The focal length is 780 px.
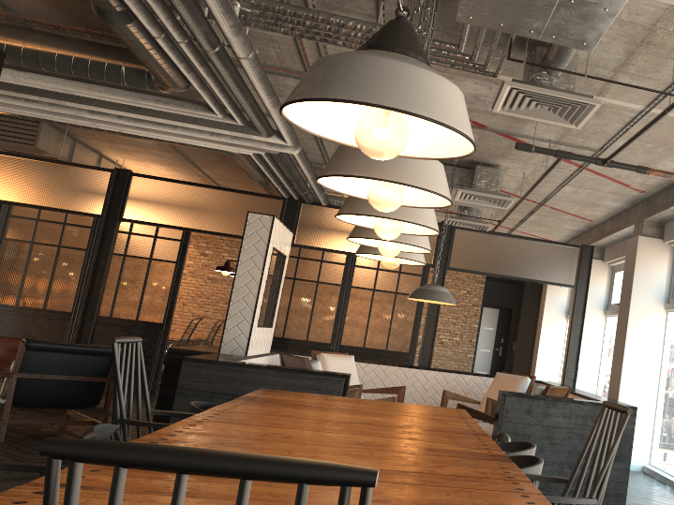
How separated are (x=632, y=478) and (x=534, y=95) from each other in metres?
4.86

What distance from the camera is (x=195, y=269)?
15721mm

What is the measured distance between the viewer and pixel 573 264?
34.6 feet

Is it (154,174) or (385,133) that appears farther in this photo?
(154,174)

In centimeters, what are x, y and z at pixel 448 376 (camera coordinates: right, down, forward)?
(132, 153, 977)

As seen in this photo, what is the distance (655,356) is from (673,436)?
1.02 m

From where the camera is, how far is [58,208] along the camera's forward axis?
1102 cm

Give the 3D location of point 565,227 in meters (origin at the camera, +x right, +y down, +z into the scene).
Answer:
(3.30, -0.37, 11.47)

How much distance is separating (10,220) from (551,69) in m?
9.18

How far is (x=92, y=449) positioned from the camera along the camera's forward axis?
3.27 feet

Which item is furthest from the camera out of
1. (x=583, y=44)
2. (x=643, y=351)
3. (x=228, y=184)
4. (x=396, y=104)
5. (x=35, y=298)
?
(x=228, y=184)

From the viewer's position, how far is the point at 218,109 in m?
6.77

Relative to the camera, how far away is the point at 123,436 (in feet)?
12.0

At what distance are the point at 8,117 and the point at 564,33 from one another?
8.11 metres

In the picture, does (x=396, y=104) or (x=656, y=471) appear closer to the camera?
(x=396, y=104)

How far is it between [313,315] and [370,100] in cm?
1046

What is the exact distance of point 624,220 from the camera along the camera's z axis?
9461mm

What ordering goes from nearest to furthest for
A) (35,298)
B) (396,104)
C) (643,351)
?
1. (396,104)
2. (643,351)
3. (35,298)

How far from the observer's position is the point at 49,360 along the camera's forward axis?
751 centimetres

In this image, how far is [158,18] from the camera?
16.0ft

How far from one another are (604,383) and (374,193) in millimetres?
9614

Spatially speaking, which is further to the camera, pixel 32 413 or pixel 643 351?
pixel 32 413

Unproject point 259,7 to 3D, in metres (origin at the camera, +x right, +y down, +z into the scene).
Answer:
(-0.41, -1.37, 4.76)
